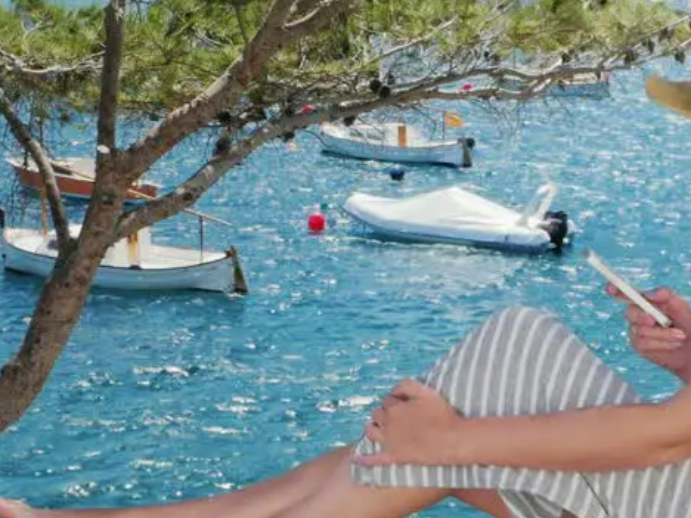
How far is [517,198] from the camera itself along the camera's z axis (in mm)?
24638

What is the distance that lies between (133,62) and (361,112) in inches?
39.7

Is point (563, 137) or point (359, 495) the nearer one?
point (359, 495)

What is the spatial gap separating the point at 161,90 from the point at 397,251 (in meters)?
14.4

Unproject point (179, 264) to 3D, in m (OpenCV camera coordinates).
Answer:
(-1.82, 0.07, 18.88)

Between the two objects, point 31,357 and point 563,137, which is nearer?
point 31,357

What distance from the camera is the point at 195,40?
7004mm

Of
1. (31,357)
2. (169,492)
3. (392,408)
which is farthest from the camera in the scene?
(169,492)

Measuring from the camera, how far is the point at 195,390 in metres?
16.3

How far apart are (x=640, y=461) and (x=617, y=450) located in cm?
3

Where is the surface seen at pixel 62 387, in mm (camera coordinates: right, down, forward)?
(-2685, 1220, 16335)

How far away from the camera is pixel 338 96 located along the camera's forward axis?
21.5 feet

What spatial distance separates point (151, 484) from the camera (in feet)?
46.2

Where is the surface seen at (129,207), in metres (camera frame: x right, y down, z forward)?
(-2.55, -0.61, 20.31)

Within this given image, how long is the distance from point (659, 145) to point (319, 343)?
1378cm

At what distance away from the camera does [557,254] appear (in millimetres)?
21070

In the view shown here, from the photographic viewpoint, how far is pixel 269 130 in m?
5.87

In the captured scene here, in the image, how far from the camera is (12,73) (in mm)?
7004

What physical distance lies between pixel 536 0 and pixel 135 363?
35.4ft

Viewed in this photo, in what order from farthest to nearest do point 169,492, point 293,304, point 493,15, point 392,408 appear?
point 293,304, point 169,492, point 493,15, point 392,408

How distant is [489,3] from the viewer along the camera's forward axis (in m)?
6.89

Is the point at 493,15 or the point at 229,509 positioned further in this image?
the point at 493,15

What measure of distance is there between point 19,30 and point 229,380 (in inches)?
389
